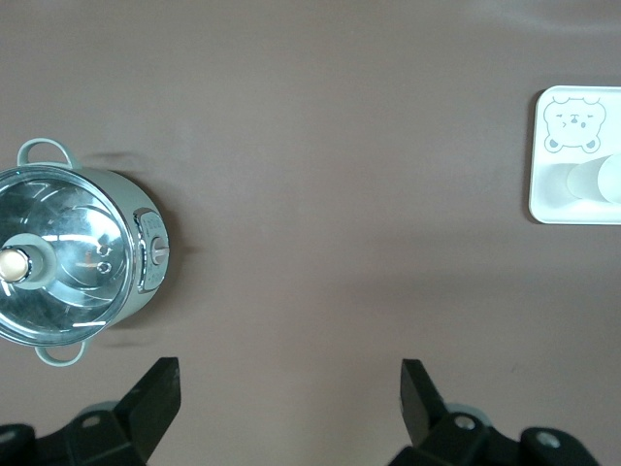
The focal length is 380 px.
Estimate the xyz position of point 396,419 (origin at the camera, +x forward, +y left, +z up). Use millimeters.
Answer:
(660, -146, -322)

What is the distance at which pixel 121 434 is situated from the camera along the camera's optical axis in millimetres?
99

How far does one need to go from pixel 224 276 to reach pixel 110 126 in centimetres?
30.5

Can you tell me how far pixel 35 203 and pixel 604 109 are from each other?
2.928 ft

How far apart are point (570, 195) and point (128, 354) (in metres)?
0.80

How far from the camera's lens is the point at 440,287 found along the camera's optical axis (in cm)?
63.8

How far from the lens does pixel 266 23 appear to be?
591 mm

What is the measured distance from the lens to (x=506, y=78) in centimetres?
60.5

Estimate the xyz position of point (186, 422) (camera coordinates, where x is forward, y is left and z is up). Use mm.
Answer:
(658, 223, -327)

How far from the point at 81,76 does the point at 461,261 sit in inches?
27.12

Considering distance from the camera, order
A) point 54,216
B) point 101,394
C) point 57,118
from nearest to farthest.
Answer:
point 54,216, point 57,118, point 101,394

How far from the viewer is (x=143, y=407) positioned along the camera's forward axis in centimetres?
11.8

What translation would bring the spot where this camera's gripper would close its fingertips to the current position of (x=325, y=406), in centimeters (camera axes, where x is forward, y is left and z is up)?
(49.2, -3.1, -23.4)

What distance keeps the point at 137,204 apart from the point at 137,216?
31 millimetres

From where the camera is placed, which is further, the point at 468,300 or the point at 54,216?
the point at 468,300

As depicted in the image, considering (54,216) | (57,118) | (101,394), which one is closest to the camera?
(54,216)

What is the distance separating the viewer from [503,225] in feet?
2.06

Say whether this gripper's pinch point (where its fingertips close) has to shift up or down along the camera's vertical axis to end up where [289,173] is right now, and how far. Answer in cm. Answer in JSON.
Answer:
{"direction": "up", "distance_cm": 16.7}

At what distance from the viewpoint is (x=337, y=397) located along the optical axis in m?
0.66

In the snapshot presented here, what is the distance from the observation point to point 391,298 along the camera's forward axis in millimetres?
638

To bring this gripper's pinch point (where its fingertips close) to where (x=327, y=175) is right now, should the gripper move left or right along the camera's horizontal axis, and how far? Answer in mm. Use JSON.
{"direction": "right", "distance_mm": 33}

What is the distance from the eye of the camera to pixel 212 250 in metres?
0.63

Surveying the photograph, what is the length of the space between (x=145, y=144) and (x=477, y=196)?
1.816 ft

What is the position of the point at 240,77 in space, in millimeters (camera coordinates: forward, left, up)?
(599, 117, 256)

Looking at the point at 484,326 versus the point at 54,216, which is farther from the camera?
the point at 484,326

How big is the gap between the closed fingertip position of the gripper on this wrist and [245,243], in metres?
0.48
